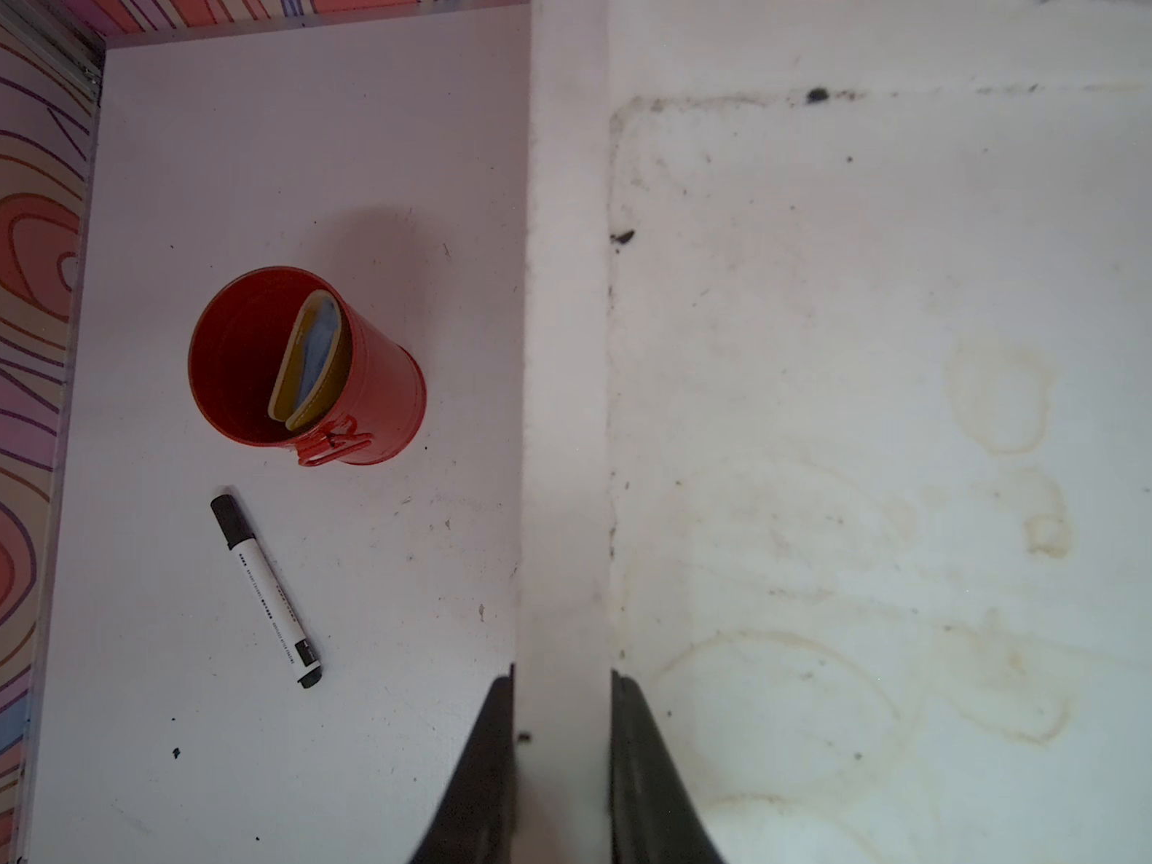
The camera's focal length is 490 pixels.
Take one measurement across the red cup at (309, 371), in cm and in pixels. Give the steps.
True size ≈ 8.9 cm
Opposite edges: (246, 444), (359, 315)
Size in pixels = √((359 - 246)² + (444 - 315)²) = 171 px
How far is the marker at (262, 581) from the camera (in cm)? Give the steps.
True size ≈ 14.7 cm
Opposite edges: (218, 496), (315, 683)
Size in pixels = √((315 - 218)² + (683 - 496)²) = 211 px
Depth = focal length · true size / size in pixels = 490 · 14.7 / 211 = 34.1 cm
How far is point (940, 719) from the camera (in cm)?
11.5
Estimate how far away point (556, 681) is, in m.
0.079
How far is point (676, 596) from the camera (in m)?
0.123
